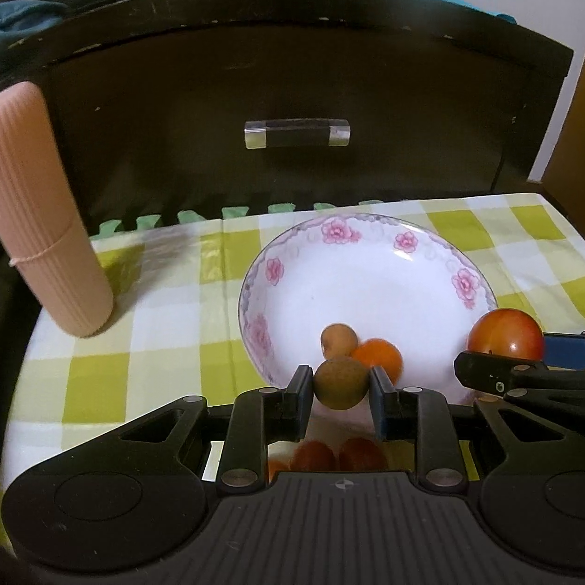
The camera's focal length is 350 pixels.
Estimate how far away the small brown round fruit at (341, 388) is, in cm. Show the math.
Actual size ≈ 2.3 cm
Opposite edges: (341, 357), (341, 409)
Size in pixels = 409 - 357 = 52 px
Depth = focal length * actual size / size in pixels = 350 * 2.3 / 52 = 15.5 cm
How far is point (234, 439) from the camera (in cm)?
7.5
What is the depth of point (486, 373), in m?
0.149
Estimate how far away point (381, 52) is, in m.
0.237
